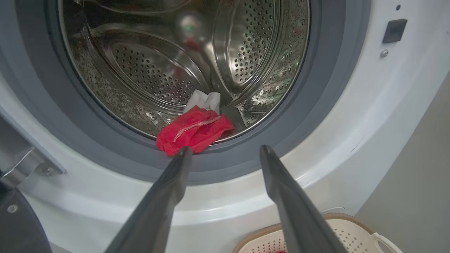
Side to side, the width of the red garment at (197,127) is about 7.7 cm.
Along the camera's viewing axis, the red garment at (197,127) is 30.7 cm out.
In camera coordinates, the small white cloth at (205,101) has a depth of 44.7 cm.
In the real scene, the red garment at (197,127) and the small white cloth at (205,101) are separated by 15.4 cm, point to point.
